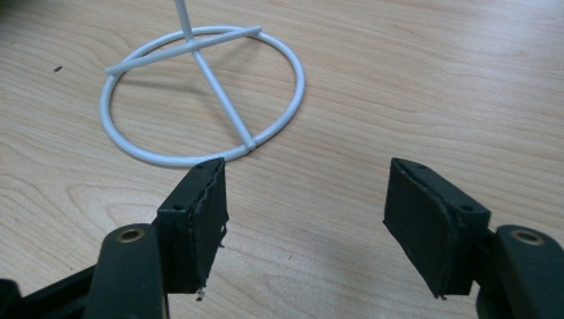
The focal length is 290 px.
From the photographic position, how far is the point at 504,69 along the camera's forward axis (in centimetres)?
20.5

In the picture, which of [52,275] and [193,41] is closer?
[52,275]

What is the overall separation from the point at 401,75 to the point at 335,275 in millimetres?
147

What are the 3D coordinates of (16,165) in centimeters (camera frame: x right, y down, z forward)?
(-15.1, 0.4, 16.4)

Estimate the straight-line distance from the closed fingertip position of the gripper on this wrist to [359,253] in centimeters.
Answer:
5.0

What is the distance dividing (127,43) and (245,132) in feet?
0.485

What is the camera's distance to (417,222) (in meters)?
0.082

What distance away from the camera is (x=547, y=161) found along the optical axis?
0.523ft

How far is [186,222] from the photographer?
2.59 inches

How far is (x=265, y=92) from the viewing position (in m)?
0.195

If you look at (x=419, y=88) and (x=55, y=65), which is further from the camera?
(x=55, y=65)

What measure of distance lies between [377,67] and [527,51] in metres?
0.118

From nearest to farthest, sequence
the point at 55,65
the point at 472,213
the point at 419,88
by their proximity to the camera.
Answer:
the point at 472,213 → the point at 419,88 → the point at 55,65

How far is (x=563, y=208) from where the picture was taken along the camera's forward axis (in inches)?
5.65

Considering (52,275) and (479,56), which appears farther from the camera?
(479,56)

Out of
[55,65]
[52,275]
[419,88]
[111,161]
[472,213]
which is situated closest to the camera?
[472,213]

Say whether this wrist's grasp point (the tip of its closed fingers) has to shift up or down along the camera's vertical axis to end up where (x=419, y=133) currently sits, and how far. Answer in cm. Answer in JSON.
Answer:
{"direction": "up", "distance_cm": 2.2}

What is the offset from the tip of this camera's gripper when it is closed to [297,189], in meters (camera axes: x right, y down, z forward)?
(-0.001, 0.009, 0.040)

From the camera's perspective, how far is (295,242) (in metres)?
0.136

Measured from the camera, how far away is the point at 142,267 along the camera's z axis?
0.179 ft

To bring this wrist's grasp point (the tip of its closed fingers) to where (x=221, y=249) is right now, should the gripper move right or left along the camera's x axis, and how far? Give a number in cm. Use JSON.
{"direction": "left", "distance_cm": 3.7}

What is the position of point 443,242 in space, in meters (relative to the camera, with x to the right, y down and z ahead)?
(0.039, 0.020, 0.070)

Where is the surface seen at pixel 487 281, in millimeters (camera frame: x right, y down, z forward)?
(46, 28, 65)

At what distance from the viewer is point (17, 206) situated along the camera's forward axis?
0.148 metres

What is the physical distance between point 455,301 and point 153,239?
12.0cm

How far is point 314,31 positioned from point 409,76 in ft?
0.279

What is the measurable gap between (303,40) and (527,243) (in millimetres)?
205
